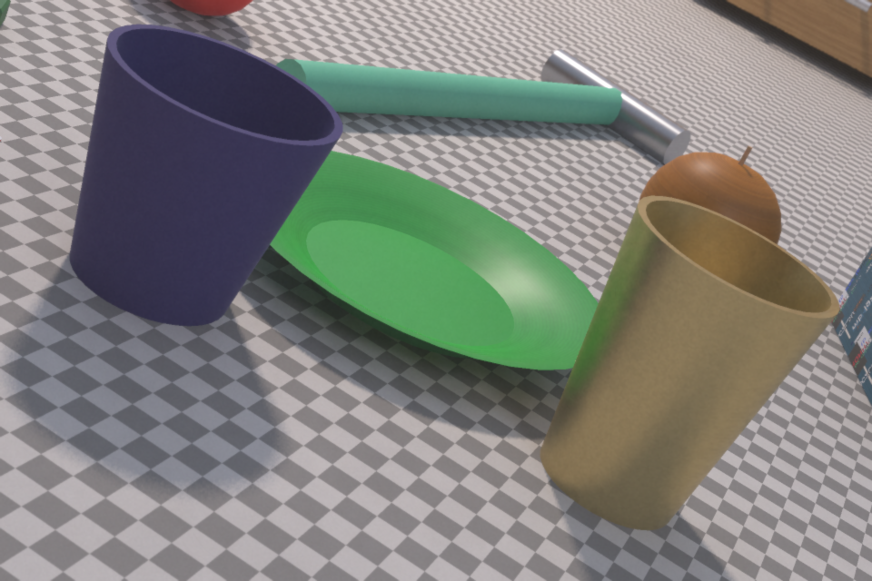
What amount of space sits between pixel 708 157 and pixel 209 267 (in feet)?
1.086

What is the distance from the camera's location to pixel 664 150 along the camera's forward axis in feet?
2.991

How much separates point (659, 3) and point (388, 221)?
96.5 cm

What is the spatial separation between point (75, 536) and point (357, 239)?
0.253m

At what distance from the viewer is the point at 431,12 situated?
1.018m

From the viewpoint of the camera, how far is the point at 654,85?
112.6 cm

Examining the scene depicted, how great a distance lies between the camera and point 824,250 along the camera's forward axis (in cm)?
91.0

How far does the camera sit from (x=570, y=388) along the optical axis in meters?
0.484

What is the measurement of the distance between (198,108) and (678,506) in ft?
0.710

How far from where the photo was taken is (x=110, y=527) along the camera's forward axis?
36.5cm

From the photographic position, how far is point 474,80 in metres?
0.803

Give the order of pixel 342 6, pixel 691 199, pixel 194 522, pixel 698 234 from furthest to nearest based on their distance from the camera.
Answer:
pixel 342 6 > pixel 691 199 > pixel 698 234 > pixel 194 522

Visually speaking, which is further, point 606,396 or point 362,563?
point 606,396

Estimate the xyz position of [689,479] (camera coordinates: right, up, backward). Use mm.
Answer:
(85, -63, -475)

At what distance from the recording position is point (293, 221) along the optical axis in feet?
1.858

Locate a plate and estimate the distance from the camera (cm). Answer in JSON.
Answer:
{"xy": [434, 267], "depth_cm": 59.7}

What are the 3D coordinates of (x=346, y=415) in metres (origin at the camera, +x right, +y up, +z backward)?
(-0.029, -0.041, -0.466)

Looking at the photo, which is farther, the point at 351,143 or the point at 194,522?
the point at 351,143

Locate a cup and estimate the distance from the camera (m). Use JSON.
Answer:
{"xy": [191, 171], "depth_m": 0.433}
